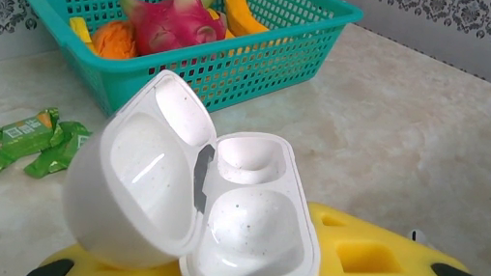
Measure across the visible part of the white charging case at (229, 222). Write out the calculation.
Physical size ≈ 4.0 cm
Opposite edges: (91, 138), (317, 275)
Size in the image = √((317 - 91)² + (275 - 138)²) = 264 px
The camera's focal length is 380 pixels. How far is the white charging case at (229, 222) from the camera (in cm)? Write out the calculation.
Distance = focal length · physical size / size in the image = 380 · 4.0 / 264 = 5.8 cm
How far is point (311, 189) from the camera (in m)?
0.35
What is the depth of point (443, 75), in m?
0.60
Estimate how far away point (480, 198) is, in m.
0.37
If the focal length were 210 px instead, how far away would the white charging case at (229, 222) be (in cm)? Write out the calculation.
Distance = focal length · physical size / size in the image = 210 · 4.0 / 264 = 3.2 cm
